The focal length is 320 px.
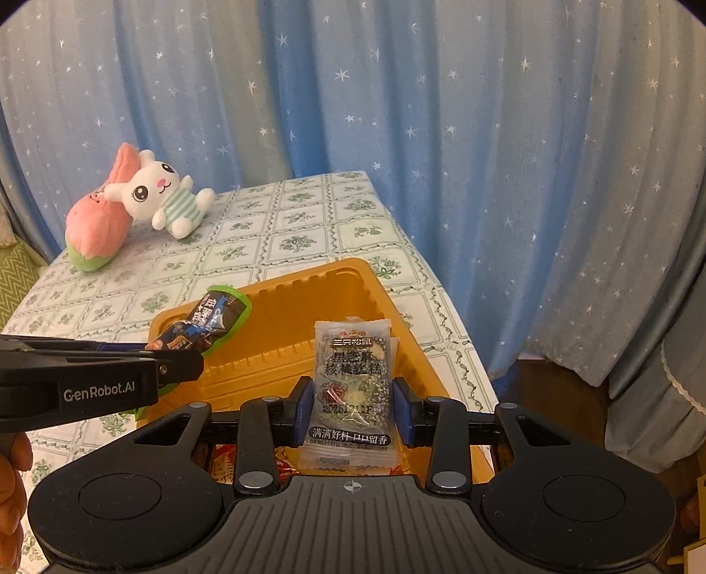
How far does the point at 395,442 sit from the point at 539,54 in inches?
27.42

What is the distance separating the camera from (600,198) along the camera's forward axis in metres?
0.664

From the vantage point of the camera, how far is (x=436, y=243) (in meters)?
0.824

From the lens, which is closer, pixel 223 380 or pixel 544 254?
pixel 223 380

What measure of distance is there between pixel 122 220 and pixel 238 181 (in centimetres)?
31.9

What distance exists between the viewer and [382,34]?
48.1 centimetres

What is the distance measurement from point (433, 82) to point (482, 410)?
0.643m

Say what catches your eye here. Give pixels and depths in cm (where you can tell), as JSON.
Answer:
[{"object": "pink plush toy", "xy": [99, 225], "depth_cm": 41.7}, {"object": "clear packet", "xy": [351, 392]}, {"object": "orange tray", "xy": [282, 326], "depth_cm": 30.7}, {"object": "white rabbit toy", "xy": [161, 196], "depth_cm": 46.4}]

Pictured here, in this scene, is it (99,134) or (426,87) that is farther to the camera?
(99,134)

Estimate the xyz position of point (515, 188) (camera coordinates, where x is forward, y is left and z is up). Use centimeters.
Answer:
(63.4, -36.1, 26.0)

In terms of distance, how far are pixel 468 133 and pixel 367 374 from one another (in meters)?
0.657

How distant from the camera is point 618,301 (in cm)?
77.5

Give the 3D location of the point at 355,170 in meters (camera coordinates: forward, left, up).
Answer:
(0.705, -0.009, 0.307)

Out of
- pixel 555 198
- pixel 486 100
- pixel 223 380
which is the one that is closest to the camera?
pixel 223 380

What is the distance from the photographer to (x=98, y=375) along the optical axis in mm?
87

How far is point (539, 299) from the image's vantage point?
2.988 feet

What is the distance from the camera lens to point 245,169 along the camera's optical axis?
0.671m

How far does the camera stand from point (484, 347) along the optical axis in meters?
0.983
